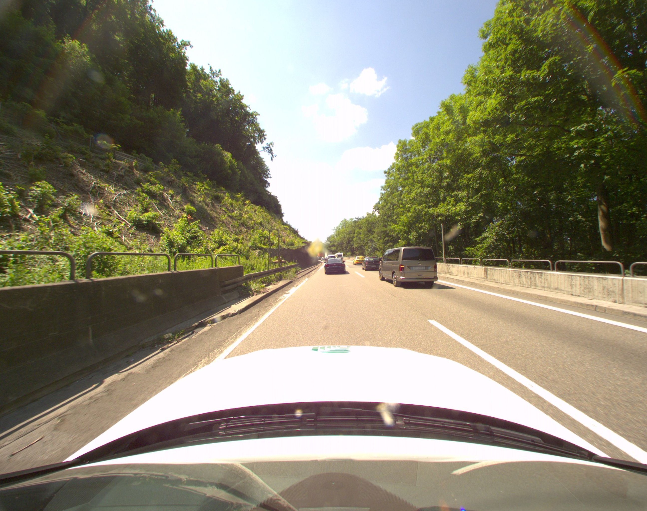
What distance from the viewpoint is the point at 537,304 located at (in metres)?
7.37

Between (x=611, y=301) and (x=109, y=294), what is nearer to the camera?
(x=109, y=294)

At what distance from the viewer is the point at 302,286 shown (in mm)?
12936

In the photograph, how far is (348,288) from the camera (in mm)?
11725

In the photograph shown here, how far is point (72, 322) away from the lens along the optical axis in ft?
10.3

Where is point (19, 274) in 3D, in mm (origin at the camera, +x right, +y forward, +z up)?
(-7376, 5795, -488)

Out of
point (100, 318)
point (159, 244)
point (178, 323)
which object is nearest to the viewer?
point (100, 318)

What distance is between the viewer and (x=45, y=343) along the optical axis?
2849mm

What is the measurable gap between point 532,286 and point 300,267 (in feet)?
68.1

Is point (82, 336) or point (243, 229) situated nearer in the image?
point (82, 336)

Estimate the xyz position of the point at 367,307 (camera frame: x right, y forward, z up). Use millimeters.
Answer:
(1196, 7323, -1591)

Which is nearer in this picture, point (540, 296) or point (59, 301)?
point (59, 301)

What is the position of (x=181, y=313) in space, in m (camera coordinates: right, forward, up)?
(-3.27, 5.40, -1.30)

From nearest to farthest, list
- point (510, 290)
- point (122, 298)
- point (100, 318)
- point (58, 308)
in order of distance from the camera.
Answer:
point (58, 308) → point (100, 318) → point (122, 298) → point (510, 290)

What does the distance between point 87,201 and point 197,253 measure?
274 inches

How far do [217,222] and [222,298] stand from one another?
766 inches

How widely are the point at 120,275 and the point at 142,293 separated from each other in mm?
4092

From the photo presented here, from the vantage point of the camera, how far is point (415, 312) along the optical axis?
653cm

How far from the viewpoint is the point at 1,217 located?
9.00 meters

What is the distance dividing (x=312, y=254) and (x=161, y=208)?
1288 inches

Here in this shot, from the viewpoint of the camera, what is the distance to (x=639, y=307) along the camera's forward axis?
5.99 meters

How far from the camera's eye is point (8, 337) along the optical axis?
253cm

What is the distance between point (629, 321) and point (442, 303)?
3.86m
